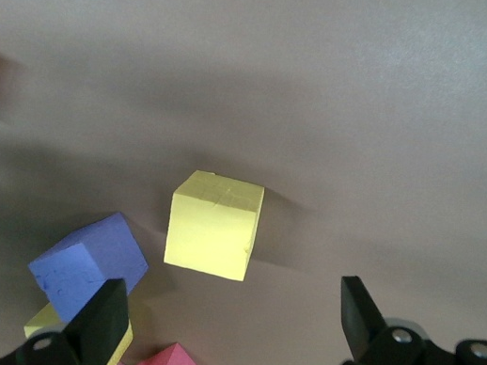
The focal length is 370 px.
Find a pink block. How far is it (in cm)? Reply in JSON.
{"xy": [172, 359], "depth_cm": 34.8}
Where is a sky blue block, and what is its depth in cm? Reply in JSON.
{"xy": [99, 253], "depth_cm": 29.7}
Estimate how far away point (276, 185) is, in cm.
31.5
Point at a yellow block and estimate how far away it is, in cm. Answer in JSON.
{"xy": [215, 209], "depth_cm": 26.4}
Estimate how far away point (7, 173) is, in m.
0.348
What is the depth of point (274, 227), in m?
0.324
